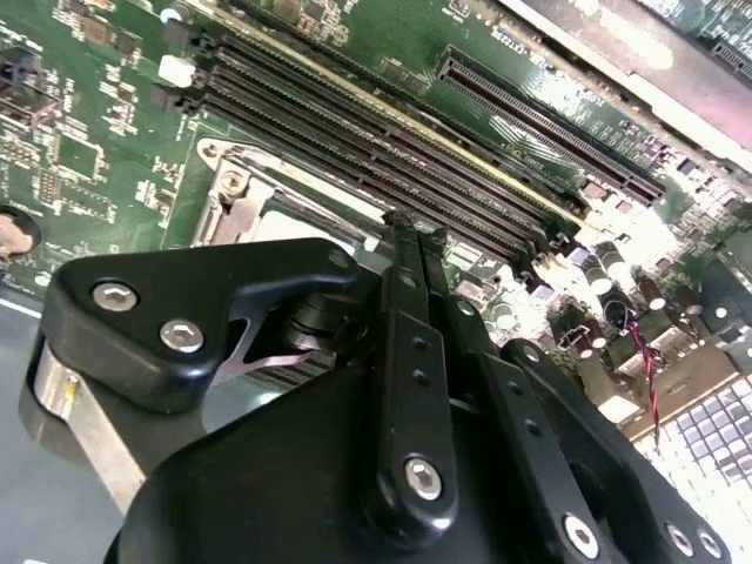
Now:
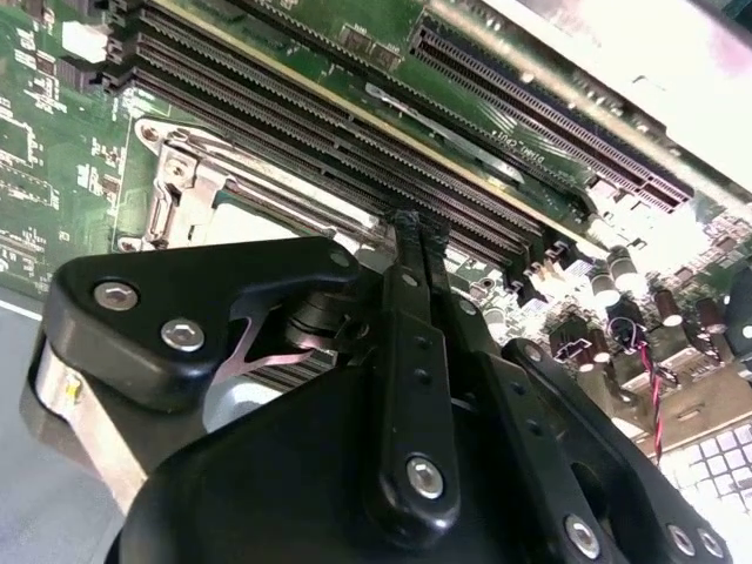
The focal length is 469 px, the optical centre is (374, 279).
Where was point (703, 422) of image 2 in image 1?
[690, 393]
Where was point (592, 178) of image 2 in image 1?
[583, 181]
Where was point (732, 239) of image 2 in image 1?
[699, 231]
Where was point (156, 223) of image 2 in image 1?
[205, 232]
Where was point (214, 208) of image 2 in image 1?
[261, 216]
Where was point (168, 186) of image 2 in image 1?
[220, 197]
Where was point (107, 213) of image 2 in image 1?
[158, 225]
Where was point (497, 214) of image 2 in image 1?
[505, 215]
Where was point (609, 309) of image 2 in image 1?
[602, 297]
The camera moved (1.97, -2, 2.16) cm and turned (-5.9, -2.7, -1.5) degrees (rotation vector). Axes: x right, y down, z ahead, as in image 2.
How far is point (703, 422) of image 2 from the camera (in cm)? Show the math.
In image 1: (690, 393)
Lens distortion: small
With the camera's turn undone = (690, 393) rotated by (5.9, 2.7, 1.5) degrees = (714, 354)
Shift in y = 354 − 422 = -68 px
Pixels from centre = 354 − 279 = 75 px
Depth = (focal length × move down − pixels from centre × move ahead) ÷ shift = (469 × (-2) − 75 × 2.16) ÷ (-68) = (-938 − 162) ÷ (-68) = -1100 ÷ (-68) = 16.2 cm
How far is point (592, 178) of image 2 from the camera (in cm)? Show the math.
In image 1: (583, 181)
Lens distortion: small
With the camera's turn undone = (583, 181) rotated by (5.9, 2.7, 1.5) degrees = (620, 133)
Shift in y = 133 − 178 = -45 px
Pixels from centre = 133 − 279 = -146 px
Depth = (focal length × move down − pixels from centre × move ahead) ÷ shift = (469 × (-2) − (-146) × 2.16) ÷ (-45) = (-938 − (-315.36)) ÷ (-45) = -622.64 ÷ (-45) = 13.8 cm
